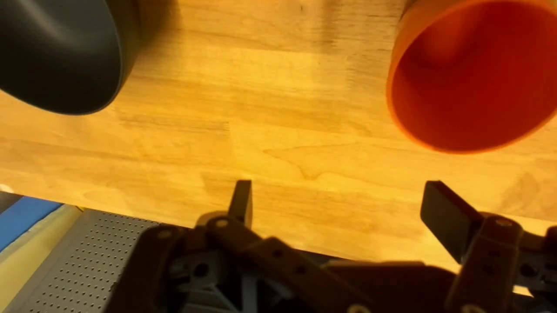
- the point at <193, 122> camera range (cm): 33.5
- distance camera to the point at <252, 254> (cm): 9.1
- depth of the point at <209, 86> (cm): 29.7
